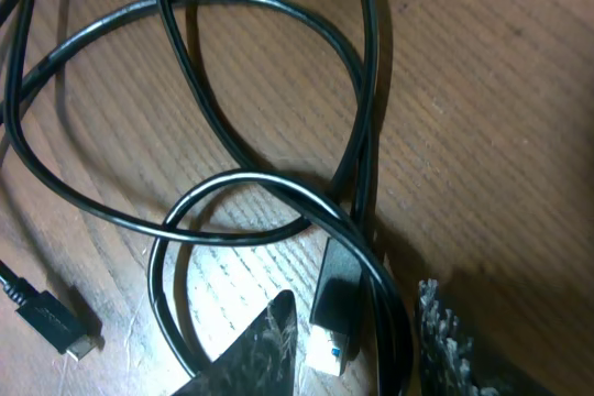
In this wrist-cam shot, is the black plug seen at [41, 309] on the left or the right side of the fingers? left
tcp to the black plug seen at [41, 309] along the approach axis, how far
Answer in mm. 21
